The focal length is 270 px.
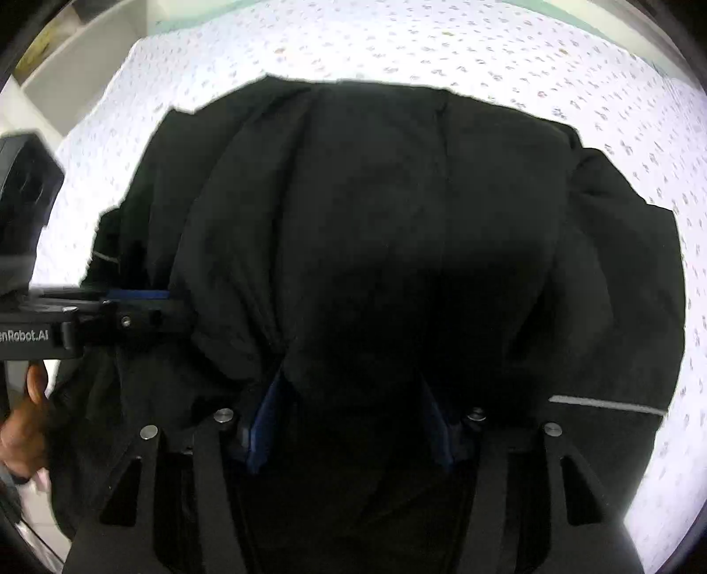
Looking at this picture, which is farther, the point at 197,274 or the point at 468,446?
the point at 197,274

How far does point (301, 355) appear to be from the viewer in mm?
114

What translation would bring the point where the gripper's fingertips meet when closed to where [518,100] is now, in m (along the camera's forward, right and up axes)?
(0.058, 0.168, 0.233)

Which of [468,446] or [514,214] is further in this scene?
[514,214]

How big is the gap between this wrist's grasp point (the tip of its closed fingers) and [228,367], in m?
0.07

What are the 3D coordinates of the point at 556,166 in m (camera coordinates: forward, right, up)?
(0.107, 0.112, 0.070)

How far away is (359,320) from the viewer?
0.11 meters

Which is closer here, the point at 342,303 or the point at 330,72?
the point at 342,303

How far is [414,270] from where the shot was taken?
4.42 inches

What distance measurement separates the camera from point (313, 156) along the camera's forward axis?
12.3cm

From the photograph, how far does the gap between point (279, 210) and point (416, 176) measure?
0.07 m

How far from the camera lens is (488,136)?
11.5cm

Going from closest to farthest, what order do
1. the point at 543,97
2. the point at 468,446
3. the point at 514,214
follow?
1. the point at 468,446
2. the point at 514,214
3. the point at 543,97

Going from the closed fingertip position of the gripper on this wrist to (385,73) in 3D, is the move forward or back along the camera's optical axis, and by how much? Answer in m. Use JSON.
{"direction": "forward", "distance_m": 0.088}

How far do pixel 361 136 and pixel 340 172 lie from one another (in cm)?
2.5

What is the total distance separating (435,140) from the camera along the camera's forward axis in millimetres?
120

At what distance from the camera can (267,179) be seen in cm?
12.5

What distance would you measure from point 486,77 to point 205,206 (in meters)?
0.30

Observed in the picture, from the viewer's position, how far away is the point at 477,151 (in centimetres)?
11.5

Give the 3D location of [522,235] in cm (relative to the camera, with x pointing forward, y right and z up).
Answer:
(10.5, 7.7, 2.6)

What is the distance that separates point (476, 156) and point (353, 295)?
0.306ft

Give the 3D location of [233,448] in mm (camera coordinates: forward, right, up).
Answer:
(66, -36, -47)

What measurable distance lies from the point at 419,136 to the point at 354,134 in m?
0.03

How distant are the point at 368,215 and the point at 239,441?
101 millimetres

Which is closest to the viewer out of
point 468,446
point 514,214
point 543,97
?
point 468,446

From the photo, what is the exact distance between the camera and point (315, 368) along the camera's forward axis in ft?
0.37

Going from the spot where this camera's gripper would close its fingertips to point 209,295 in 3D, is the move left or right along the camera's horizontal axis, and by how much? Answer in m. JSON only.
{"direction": "left", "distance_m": 0.078}
